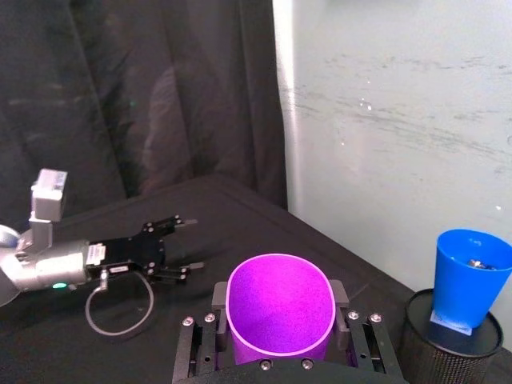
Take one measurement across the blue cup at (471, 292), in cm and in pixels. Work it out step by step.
Actual size ≈ 9.2 cm
Edges: (469, 327), (476, 231)
Size in pixels = sqrt((476 - 469)^2 + (327 - 231)^2) = 96 px
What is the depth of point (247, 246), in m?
0.612
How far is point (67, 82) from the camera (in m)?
0.694
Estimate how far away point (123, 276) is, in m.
0.557
